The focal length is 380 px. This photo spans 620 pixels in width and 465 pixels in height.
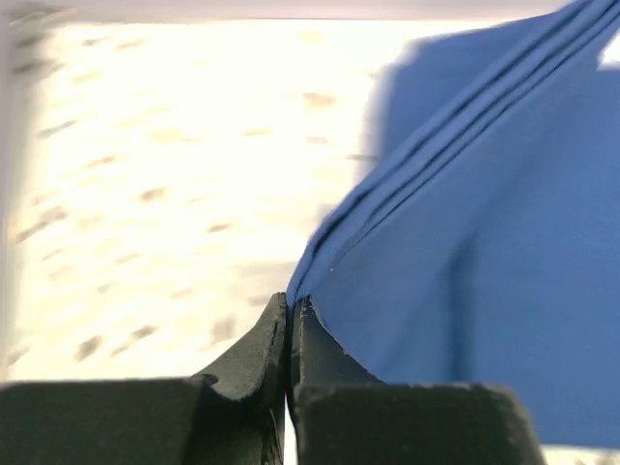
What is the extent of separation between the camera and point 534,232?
12.72 inches

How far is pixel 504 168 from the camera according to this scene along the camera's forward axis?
0.323m

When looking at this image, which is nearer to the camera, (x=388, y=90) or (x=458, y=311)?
(x=458, y=311)

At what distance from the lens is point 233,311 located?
357 millimetres

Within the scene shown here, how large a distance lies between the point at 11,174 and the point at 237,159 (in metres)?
0.249

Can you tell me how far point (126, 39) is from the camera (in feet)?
1.279

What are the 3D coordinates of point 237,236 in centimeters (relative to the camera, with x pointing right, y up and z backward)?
(-7.5, -0.1, -36.2)

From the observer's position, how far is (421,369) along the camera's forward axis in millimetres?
318

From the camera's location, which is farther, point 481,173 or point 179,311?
point 179,311

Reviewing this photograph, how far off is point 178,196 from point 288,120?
0.428 ft

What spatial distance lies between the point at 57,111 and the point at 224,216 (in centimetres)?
21.6

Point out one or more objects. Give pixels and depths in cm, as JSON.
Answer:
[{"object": "blue cloth", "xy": [484, 271], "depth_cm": 32.3}]

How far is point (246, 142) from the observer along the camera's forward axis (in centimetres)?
36.8

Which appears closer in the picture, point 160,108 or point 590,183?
point 590,183

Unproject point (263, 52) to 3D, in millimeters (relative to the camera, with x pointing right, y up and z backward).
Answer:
(-52, 182, -373)

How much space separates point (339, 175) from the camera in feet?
1.167

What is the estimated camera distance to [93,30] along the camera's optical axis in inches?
15.53

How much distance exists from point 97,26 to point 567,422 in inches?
23.00
